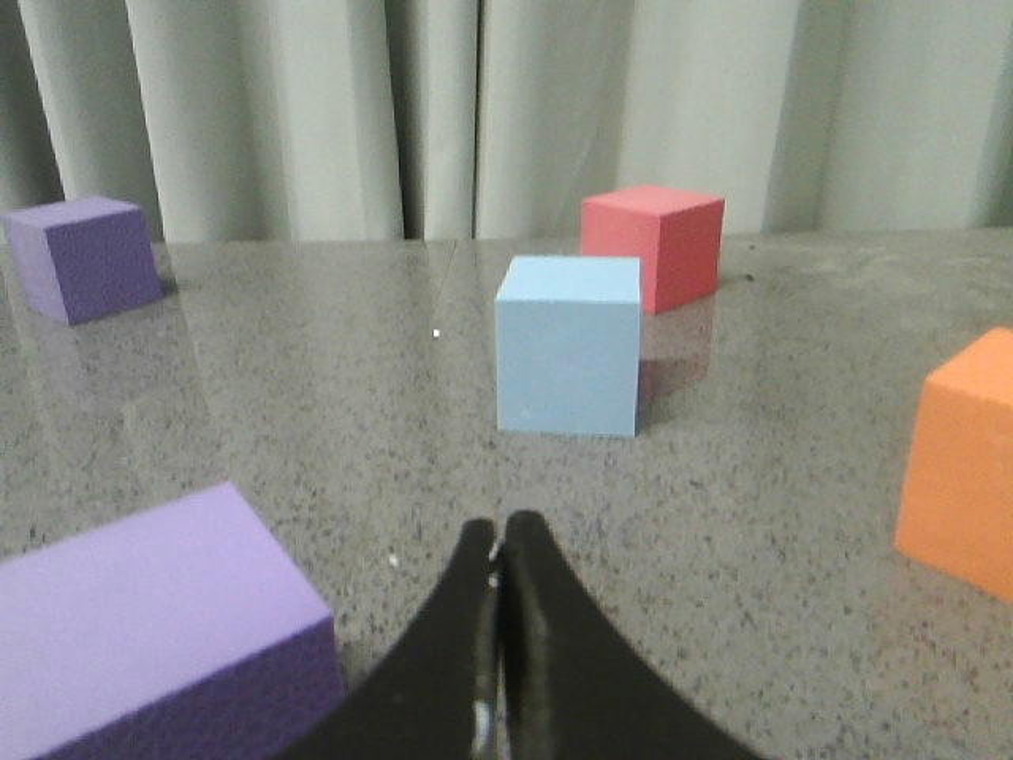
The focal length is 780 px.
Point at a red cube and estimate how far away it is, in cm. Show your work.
Position in the image: (652, 246)
Edge pixels: (581, 243), (719, 256)
Size in pixels = sqrt((719 - 581)^2 + (256 - 243)^2) = 139 px
True size: about 8.4 cm
Distance = focal length * true size / size in pixels = 780 * 8.4 / 139 = 47.1 cm
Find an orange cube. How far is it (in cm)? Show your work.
Position in the image: (963, 459)
Edge pixels: (953, 357), (953, 575)
Size in pixels = 575 - 357 = 218 px
True size: about 6.8 cm
Distance = focal length * true size / size in pixels = 780 * 6.8 / 218 = 24.3 cm
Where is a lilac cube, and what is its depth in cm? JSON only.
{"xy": [151, 634], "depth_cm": 15.0}
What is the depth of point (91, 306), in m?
0.474
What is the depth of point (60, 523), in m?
0.287
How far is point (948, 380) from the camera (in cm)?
23.5
